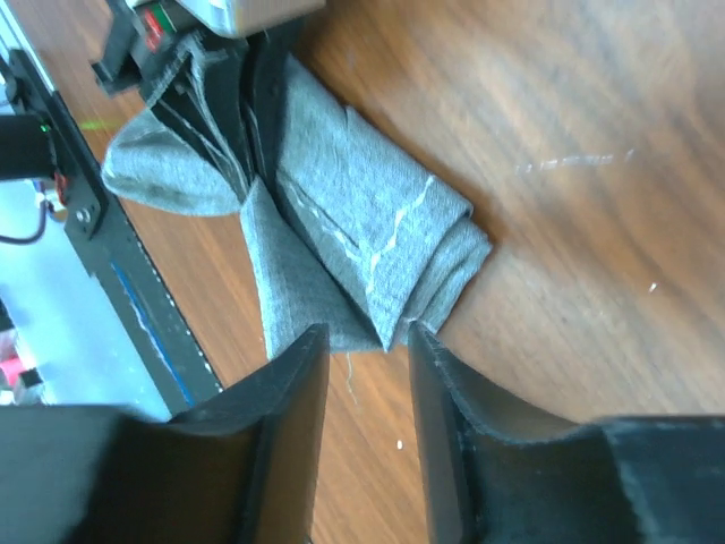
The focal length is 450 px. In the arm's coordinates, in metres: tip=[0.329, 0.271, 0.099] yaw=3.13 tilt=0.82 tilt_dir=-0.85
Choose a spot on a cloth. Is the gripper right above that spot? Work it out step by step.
Cloth: pixel (366, 248)
Spot straight below the gripper: (468, 274)
Offset right in the image ~ -0.055 m
Offset up in the image ~ 0.006 m
Image right, in the arm's axes = (cos(yaw), sin(yaw)) = (cos(3.13), sin(3.13)) = (-1.000, 0.012)
Image up, in the arm's axes = (-sin(yaw), cos(yaw)) = (-0.012, -1.000)
Move = offset right * image right + offset up * image up = -0.055 * (-1.000, 0.012) + 0.006 * (-0.012, -1.000) = (0.055, -0.007) m
New position = tip + move = (0.329, 0.271) + (0.055, -0.007) = (0.384, 0.264) m
Length of the move = sqrt(0.055**2 + (-0.007)**2) = 0.055 m
Lined up (within 0.02 m)? 0.055 >= 0.02, so no
